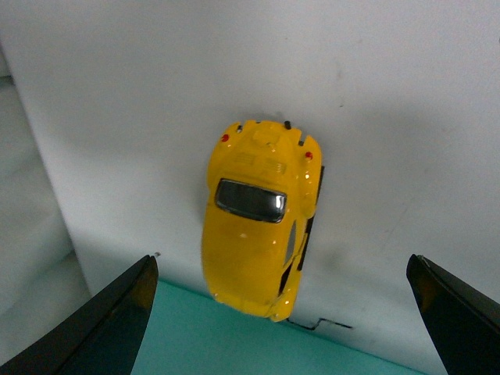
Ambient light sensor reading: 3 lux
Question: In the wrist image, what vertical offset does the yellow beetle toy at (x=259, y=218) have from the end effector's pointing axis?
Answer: up: 0.4 inches

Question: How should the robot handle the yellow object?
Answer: Grip it gently across its two long sides so it doesn't slip or get scratched.

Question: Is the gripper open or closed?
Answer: The gripper is open.

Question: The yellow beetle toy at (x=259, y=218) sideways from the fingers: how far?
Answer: left: 0.2 inches

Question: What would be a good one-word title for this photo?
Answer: Car

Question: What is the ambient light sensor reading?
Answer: The ambient light sensor reads 3 lux.

